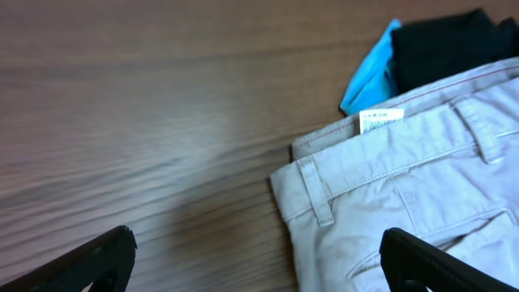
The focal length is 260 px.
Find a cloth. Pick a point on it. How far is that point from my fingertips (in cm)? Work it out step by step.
Where the fingertips would meet: at (256, 241), depth: about 9.5 cm
Cloth: at (371, 86), depth: about 26.1 cm
Ahead = object depth - fingertip depth = 26.1 - 9.5 = 16.6 cm
Right of the fingertips: about 11.4 cm
Down from the fingertips: about -9.3 cm
Straight-line distance = sqrt(ahead^2 + right^2 + down^2) = sqrt(16.6^2 + 11.4^2 + (-9.3)^2) = 22.2 cm
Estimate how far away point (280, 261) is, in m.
0.23
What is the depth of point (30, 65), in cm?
21.2
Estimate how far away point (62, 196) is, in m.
0.20
